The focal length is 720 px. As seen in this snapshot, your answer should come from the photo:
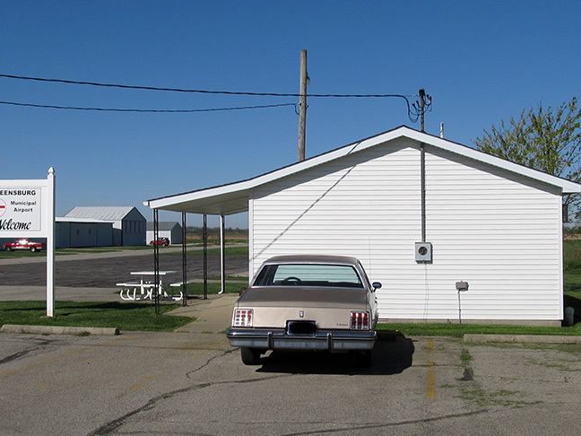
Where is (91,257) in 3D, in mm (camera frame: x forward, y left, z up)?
(54788, 15202, -3046)

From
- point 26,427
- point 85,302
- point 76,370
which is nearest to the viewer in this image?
point 26,427

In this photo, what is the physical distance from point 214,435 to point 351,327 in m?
2.94

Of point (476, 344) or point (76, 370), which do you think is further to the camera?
point (476, 344)

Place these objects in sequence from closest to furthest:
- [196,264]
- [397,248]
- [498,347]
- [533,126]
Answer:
[498,347], [397,248], [533,126], [196,264]

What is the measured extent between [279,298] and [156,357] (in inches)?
97.2

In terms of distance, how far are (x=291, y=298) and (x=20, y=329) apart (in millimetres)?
6632

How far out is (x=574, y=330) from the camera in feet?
46.2

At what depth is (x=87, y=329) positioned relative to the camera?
43.3ft

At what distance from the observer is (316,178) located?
15.3 meters

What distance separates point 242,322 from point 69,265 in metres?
35.2

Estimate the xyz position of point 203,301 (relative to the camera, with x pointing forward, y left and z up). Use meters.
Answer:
(19.91, 2.42, -2.32)

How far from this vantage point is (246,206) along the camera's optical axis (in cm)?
1985

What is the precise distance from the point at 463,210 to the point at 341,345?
7.01 metres

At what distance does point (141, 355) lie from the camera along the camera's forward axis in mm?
10691

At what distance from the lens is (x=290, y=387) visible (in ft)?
27.8

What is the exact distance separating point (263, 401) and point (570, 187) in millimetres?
9202

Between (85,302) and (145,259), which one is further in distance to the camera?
(145,259)

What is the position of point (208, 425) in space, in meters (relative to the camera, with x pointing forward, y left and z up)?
(6.66, 0.76, -1.92)

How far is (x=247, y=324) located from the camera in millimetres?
8962

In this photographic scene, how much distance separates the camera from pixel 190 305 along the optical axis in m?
18.9

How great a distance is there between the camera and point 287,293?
31.0 ft

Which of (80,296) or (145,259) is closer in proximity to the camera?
(80,296)
